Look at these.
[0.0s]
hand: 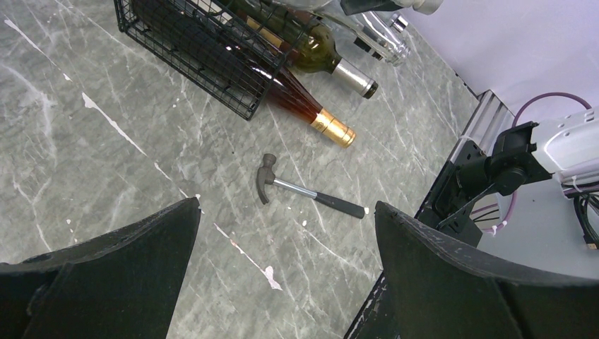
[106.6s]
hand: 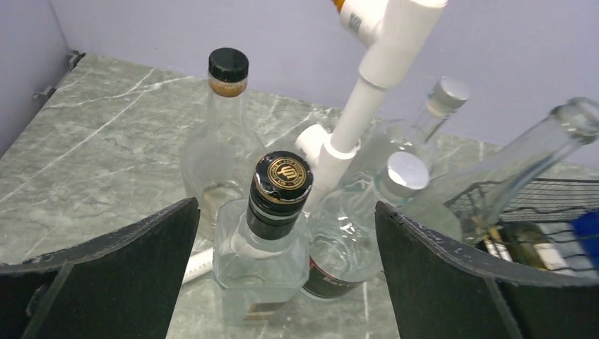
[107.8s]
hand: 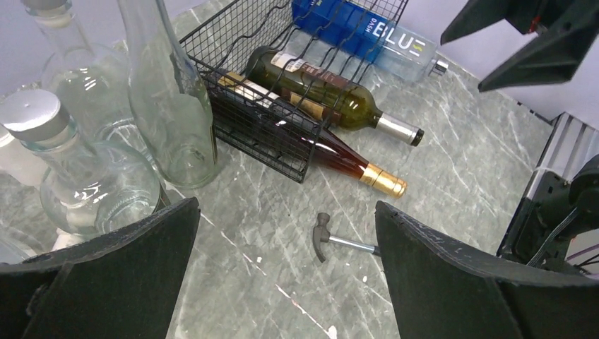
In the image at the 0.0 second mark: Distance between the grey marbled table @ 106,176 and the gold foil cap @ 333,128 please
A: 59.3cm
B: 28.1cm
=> B
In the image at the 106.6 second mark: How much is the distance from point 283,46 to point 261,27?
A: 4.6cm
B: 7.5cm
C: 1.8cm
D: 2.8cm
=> A
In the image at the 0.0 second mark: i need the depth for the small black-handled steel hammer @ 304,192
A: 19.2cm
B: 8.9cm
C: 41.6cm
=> C
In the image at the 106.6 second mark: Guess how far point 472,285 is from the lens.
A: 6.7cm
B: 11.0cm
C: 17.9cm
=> A
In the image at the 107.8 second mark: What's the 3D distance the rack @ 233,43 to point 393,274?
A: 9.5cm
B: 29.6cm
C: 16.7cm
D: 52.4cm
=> D
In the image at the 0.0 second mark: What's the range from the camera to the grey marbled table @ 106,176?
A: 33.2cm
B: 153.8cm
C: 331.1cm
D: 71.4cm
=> A
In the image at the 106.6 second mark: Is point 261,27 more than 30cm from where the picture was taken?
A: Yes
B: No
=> A
